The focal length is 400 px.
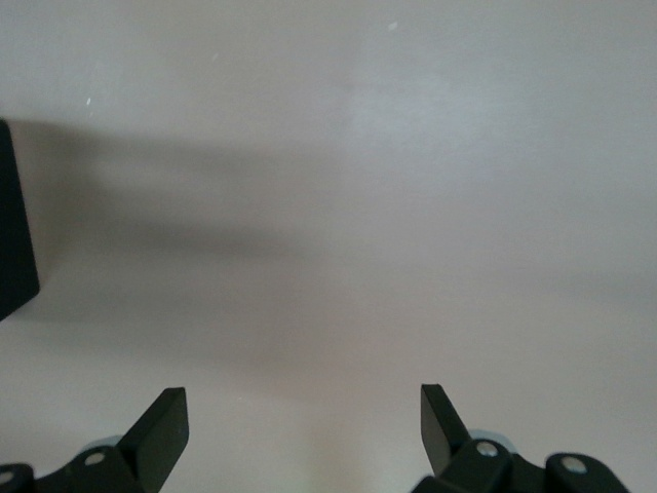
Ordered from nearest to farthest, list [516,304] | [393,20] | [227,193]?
[393,20], [227,193], [516,304]

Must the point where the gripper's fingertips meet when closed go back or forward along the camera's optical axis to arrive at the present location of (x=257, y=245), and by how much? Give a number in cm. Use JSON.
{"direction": "forward", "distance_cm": 34.0}

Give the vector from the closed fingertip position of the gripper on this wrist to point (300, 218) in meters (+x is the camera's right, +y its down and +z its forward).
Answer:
(-0.027, -0.097, 0.329)

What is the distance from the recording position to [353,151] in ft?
1.54

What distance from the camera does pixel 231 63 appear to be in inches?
17.47

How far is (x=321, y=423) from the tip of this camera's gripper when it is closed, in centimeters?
45.8

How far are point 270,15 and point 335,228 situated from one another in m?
0.25

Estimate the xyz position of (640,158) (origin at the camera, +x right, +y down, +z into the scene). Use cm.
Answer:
(36.8, -10.7, 46.9)

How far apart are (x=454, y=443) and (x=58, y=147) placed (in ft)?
1.76

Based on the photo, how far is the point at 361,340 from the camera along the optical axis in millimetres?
539

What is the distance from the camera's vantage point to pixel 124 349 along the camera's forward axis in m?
0.55

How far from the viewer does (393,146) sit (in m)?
0.47

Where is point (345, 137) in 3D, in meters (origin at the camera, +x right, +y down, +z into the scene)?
(0.017, -0.130, 0.465)

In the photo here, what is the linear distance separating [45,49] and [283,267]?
0.36 meters

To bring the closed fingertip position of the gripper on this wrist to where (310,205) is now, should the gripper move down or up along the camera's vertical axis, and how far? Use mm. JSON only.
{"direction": "up", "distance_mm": 111}

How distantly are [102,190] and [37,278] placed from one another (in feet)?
0.52

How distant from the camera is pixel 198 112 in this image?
459 mm

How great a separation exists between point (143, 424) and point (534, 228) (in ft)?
1.62

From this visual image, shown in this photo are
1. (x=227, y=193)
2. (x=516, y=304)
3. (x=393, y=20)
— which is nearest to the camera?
(x=393, y=20)

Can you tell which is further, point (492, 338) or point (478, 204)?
point (492, 338)

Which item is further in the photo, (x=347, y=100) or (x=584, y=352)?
(x=584, y=352)

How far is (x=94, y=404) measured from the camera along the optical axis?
57.2 centimetres

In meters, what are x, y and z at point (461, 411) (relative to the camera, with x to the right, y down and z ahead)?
(0.188, 0.235, 0.569)

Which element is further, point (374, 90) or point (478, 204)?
point (478, 204)

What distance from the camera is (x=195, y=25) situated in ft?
1.42

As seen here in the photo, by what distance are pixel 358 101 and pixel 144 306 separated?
1.251 ft

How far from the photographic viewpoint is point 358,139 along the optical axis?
466mm
